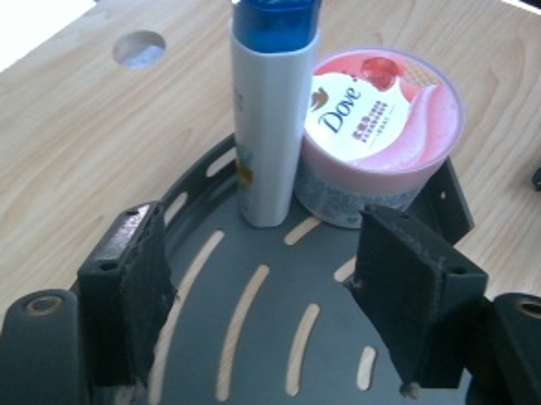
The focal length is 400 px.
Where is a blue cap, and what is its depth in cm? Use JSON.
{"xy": [273, 23], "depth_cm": 13.7}
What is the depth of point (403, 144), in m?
0.22
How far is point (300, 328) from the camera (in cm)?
24.6
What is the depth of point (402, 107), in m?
0.23
